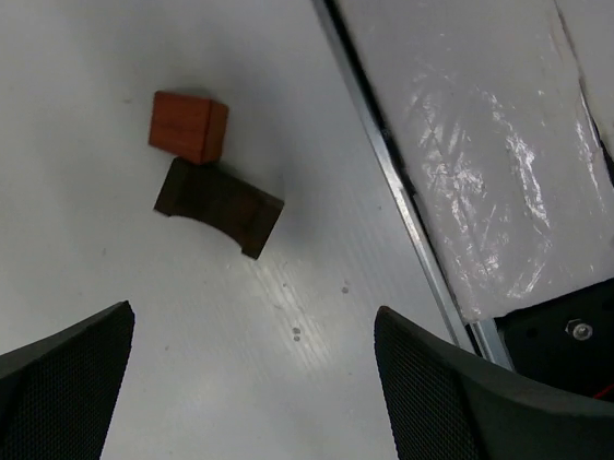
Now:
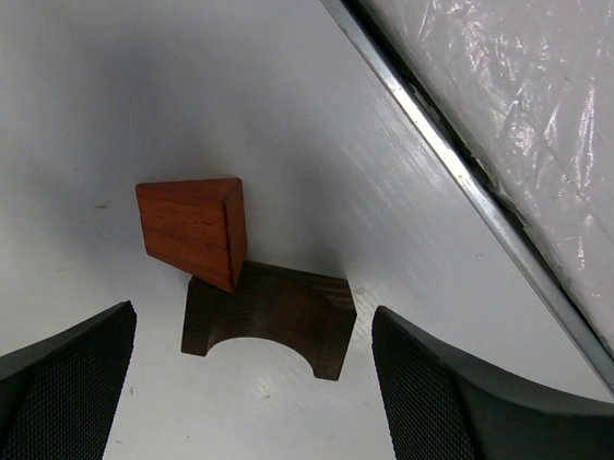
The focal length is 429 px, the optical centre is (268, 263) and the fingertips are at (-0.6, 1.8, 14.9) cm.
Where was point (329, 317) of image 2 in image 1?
[260, 210]
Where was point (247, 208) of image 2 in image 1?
[228, 128]
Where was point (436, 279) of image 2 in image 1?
[347, 220]
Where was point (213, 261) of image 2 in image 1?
[193, 142]
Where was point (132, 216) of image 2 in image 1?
[145, 114]
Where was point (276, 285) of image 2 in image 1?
[232, 188]
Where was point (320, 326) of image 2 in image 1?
[254, 217]
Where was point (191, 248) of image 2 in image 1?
[181, 134]
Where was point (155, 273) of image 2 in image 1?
[149, 160]
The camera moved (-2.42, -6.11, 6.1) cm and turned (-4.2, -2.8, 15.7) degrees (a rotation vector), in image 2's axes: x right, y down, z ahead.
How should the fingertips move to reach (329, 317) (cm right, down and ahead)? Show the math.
Match in image 1: (260, 210)
Lens distortion: small
Without the rotation = (260, 210) rotated by (4.2, 2.8, -15.7) degrees = (262, 179)
Disparity in y = 179 - 317 = -138 px
Pixels from centre = 179 - 263 = -84 px
Depth = (focal length * move down - pixels from centre * move ahead) / disparity = (429 * (-6.11) - (-84) * 6.1) / (-138) = (-2621.19 - (-512.4)) / (-138) = -2108.79 / (-138) = 15.3 cm
Right of the camera = (x - centre x) * depth / focal length = (329 - 268) * 15.3 / 429 = 2.2 cm
Down from the camera = (y - centre y) * depth / focal length = (317 - 263) * 15.3 / 429 = 1.9 cm
Offset = (right, down, depth) - fingertips = (2.2, 1.9, 15.3) - (-0.6, 1.8, 14.9) = (2.8, 0.1, 0.4) cm
Between the fingers? maybe
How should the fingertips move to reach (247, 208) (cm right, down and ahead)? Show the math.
Match in image 1: (228, 128)
Lens distortion: small
Without the rotation = (228, 128) rotated by (4.2, 2.8, -15.7) degrees = (208, 107)
Disparity in y = 107 - 208 = -101 px
Pixels from centre = 107 - 263 = -156 px
Depth = (focal length * move down - pixels from centre * move ahead) / disparity = (429 * (-6.11) - (-156) * 6.1) / (-101) = (-2621.19 - (-951.6)) / (-101) = -1669.59 / (-101) = 16.5 cm
Right of the camera = (x - centre x) * depth / focal length = (247 - 268) * 16.5 / 429 = -0.8 cm
Down from the camera = (y - centre y) * depth / focal length = (208 - 263) * 16.5 / 429 = -2.1 cm
Offset = (right, down, depth) - fingertips = (-0.8, -2.1, 16.5) - (-0.6, 1.8, 14.9) = (-0.2, -3.9, 1.6) cm
Between the fingers? no
